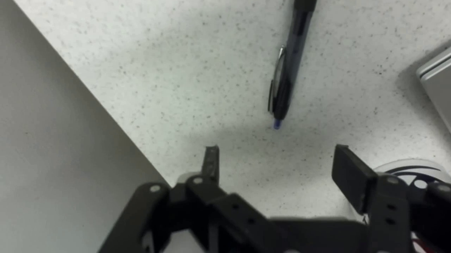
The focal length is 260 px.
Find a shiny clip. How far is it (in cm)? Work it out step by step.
Location: (277, 76)
Endpoints: (269, 111), (282, 46)
Size in pixels = √((282 - 269)² + (111 - 46)²) = 66 px
Real size ≈ 4.7 cm
Distance = focal length × real size / size in pixels = 260 × 4.7 / 66 = 18.5 cm
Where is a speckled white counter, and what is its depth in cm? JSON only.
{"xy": [211, 81], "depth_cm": 17.5}
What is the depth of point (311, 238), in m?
0.087
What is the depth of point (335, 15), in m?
0.149
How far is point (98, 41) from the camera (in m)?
0.161
